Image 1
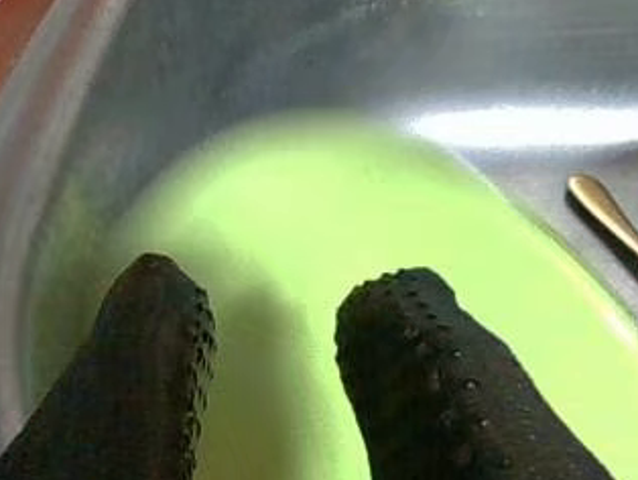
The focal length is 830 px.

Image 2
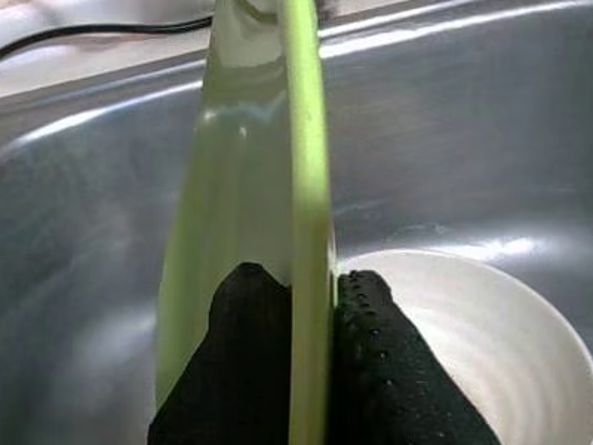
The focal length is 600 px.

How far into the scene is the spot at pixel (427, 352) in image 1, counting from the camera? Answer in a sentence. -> The z-distance from the camera to the spot at pixel (427, 352) in image 1 is 8.2 cm.
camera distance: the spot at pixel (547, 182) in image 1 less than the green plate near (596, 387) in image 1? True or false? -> False.
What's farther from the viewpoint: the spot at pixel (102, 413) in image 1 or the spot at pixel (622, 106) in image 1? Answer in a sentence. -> Between the spot at pixel (102, 413) in image 1 and the spot at pixel (622, 106) in image 1, the more distant from the lens is the spot at pixel (622, 106) in image 1.
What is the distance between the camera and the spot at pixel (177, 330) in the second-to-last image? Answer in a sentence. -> The spot at pixel (177, 330) in the second-to-last image sits 8.6 cm from the camera.
